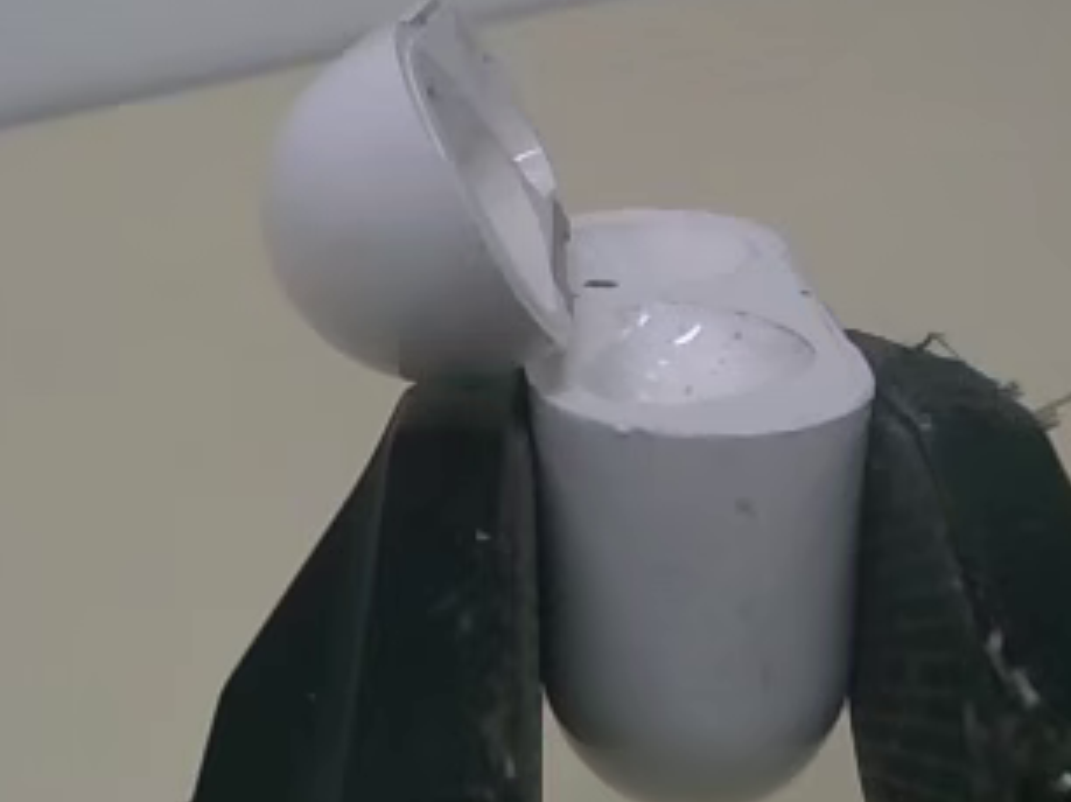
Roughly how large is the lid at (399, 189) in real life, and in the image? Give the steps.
Real size: about 2.0 cm
Edges: (336, 63), (489, 370)
Size in pixels = sqrt((489 - 336)^2 + (370 - 63)^2) = 343 px
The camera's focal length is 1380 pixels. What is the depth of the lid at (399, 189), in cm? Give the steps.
Depth = focal length * real size / size in pixels = 1380 * 2.0 / 343 = 8.0 cm
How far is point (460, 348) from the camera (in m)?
0.080
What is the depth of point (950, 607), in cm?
6.7
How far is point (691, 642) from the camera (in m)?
0.078
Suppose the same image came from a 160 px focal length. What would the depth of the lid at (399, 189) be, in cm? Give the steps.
Depth = focal length * real size / size in pixels = 160 * 2.0 / 343 = 0.9 cm
